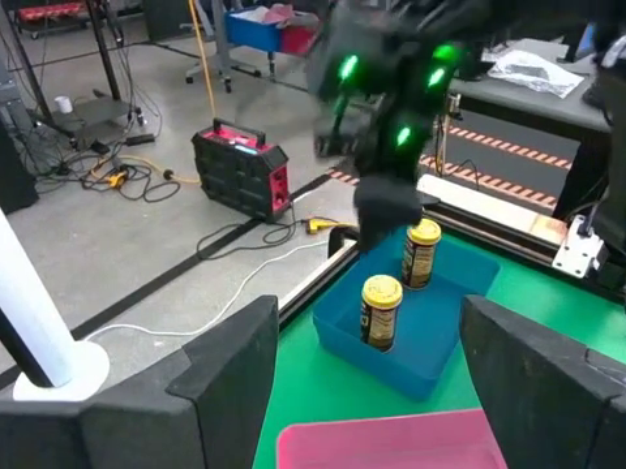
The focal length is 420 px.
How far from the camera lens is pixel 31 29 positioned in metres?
4.14

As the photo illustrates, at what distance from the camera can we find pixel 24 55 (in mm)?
2930

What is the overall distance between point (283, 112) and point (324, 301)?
3.13 metres

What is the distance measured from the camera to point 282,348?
0.59 metres

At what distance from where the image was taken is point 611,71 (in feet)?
1.46

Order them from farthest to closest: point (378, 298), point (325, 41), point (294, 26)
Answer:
1. point (294, 26)
2. point (378, 298)
3. point (325, 41)

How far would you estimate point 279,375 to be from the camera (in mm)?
561

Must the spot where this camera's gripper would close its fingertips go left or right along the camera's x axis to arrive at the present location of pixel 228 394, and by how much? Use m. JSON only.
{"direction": "left", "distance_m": 0.029}

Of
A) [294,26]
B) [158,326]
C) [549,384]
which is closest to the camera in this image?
[549,384]

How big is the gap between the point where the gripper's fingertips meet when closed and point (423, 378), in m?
0.42

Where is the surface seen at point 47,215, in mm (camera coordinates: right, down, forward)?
(-1455, -104, 2374)

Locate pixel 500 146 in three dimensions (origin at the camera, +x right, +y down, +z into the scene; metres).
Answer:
(1.344, -0.631, 2.964)

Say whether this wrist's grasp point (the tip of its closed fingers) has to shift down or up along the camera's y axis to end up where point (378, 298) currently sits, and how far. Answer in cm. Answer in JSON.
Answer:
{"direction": "down", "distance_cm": 6.0}

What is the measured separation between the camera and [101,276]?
196.6cm

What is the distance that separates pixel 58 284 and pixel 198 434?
219.4 cm

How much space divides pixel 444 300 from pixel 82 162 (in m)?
2.84

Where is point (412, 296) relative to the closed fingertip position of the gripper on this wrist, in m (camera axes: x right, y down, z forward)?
(0.145, 0.079, 0.559)

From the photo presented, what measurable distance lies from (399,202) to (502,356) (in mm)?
298

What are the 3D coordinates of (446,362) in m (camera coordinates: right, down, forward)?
(0.180, 0.173, 0.557)

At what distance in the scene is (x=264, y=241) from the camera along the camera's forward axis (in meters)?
2.15

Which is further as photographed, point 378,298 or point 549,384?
point 378,298

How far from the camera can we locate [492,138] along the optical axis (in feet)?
10.04

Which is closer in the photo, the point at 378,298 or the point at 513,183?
the point at 378,298

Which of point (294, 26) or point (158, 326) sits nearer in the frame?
point (158, 326)

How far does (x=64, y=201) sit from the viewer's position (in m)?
2.48

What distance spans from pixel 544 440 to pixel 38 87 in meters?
3.62

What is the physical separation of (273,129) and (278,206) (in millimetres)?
1202
